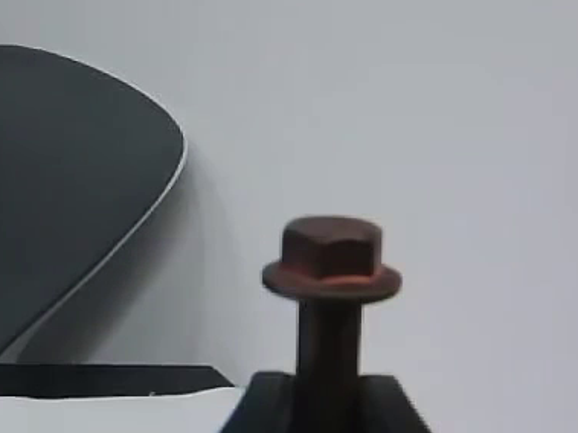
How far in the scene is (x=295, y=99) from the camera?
91.6 cm

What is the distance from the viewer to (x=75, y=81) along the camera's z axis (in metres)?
1.078

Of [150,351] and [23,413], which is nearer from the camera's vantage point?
[23,413]

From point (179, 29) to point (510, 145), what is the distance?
0.487 m

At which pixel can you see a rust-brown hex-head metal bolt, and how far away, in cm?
[331,264], 10.5 cm

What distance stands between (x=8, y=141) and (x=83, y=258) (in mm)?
258

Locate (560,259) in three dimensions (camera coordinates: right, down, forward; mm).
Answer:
(267, 43, 736)

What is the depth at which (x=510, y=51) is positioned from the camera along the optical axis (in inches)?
30.73

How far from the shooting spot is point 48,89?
1086 millimetres

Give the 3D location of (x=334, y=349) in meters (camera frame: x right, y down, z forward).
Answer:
(0.007, 0.019, 0.106)

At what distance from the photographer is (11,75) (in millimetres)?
1129

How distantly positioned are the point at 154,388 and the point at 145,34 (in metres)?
0.509

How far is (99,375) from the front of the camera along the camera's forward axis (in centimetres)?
76.8

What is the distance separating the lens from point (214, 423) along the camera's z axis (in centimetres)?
77.7

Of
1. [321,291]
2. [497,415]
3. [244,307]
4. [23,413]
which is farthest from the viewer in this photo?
[244,307]

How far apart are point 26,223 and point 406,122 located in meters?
0.504

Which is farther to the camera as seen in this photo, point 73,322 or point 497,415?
point 73,322

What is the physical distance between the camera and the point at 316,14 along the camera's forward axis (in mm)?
907
